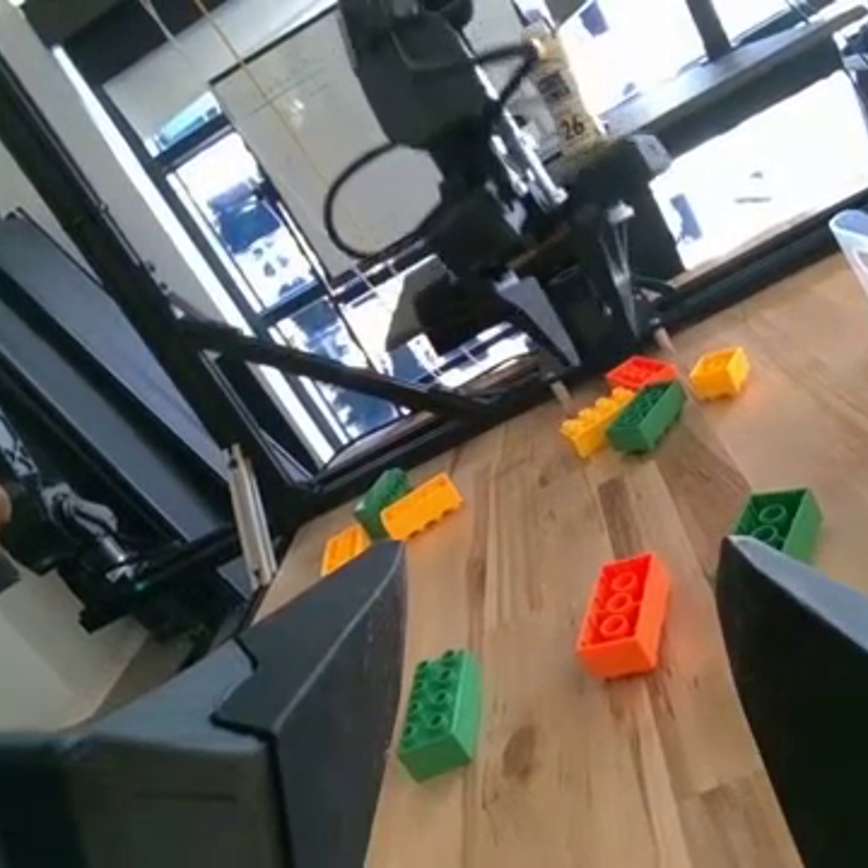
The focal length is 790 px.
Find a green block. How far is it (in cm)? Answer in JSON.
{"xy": [437, 748], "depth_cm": 37.2}
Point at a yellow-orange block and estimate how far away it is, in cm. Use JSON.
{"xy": [430, 502], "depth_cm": 64.5}
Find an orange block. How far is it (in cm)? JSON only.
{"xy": [618, 635], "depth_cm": 36.5}
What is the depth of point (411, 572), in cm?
58.5
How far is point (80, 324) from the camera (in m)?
2.75
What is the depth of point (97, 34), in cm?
321.2
